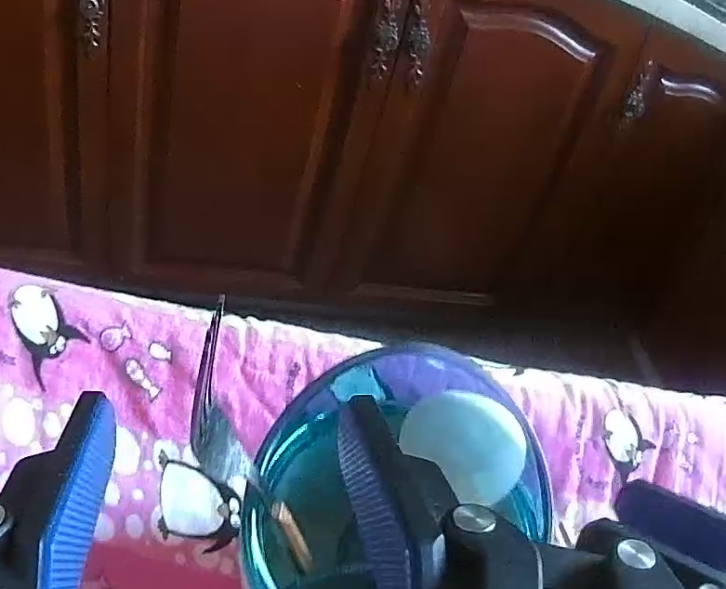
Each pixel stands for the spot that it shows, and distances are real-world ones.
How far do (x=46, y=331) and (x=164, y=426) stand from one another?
0.087 meters

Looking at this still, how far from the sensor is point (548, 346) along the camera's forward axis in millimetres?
1255

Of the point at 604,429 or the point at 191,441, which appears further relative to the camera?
the point at 604,429

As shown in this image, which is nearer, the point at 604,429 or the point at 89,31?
the point at 604,429

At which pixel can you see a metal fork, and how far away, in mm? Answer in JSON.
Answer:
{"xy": [209, 399], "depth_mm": 304}

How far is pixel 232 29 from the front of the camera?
69.0cm

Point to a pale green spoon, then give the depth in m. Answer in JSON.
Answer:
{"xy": [461, 447], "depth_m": 0.229}

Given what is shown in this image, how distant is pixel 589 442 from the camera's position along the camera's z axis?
0.353 meters

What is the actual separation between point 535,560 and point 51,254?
1005 mm

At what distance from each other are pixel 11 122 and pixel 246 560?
798 millimetres

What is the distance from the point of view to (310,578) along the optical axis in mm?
195

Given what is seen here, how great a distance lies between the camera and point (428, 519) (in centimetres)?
8.4

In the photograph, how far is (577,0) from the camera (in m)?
0.726

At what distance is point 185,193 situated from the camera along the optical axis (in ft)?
2.826

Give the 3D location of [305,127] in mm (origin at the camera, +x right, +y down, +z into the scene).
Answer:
(-79, -245, 817)

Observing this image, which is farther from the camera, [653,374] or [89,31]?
[653,374]

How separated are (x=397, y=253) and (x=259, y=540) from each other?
86.0 cm

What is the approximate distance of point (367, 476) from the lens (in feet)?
0.330

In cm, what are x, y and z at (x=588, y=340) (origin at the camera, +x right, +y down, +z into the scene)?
(55.5, 11.1, 131.6)
